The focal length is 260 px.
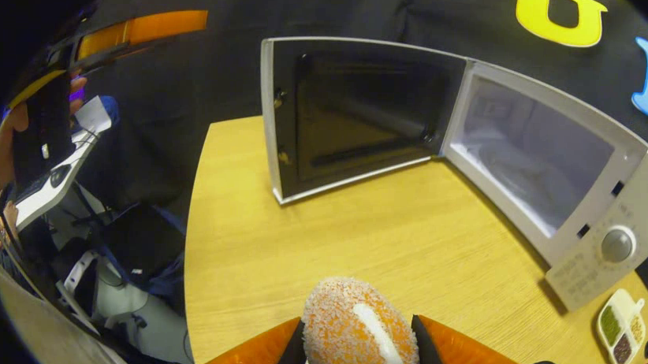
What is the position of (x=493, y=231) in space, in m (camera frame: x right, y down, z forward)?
(0.246, 0.074, 0.301)

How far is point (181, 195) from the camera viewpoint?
1095 mm

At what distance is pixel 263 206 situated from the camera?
0.343 metres

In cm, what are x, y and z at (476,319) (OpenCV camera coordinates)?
(15.9, 16.1, 19.2)

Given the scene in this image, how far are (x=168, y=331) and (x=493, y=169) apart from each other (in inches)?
49.63

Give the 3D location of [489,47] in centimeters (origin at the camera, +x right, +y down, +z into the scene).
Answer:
(50.0, -53.0, 57.9)

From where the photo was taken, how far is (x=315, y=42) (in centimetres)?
22.8

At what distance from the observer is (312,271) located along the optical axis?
0.841ft

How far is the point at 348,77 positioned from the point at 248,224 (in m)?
0.239

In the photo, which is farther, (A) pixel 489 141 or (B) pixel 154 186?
(B) pixel 154 186

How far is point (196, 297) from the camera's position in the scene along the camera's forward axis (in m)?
0.224

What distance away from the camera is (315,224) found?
12.44 inches

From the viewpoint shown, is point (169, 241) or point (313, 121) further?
point (169, 241)

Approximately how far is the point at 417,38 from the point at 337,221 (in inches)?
34.04

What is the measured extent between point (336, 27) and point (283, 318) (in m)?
1.217

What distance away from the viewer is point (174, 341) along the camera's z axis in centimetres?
70.3

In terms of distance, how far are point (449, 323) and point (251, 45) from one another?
1349 mm

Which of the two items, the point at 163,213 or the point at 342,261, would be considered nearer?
the point at 342,261

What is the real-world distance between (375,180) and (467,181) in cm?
17.5

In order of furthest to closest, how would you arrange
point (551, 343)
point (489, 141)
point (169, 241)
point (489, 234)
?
point (169, 241)
point (489, 141)
point (489, 234)
point (551, 343)

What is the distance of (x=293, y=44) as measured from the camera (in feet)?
0.722

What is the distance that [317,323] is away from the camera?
111 mm

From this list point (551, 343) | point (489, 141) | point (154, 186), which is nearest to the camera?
point (551, 343)
